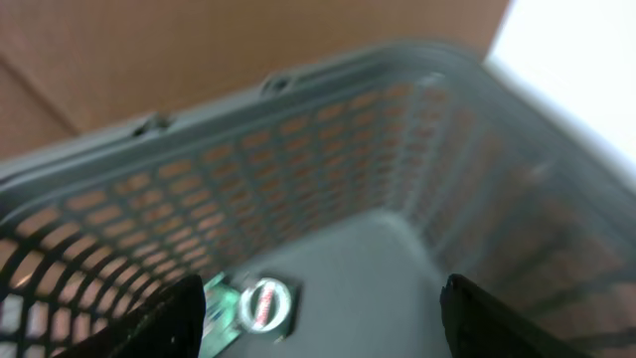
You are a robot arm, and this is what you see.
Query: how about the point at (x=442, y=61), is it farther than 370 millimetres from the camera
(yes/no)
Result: no
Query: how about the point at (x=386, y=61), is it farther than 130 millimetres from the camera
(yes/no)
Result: yes
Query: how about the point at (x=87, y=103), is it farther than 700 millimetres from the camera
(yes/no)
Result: no
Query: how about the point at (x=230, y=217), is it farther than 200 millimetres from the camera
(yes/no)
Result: yes
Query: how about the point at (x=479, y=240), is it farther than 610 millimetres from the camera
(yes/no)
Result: no
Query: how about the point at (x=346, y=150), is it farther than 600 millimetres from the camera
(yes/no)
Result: no
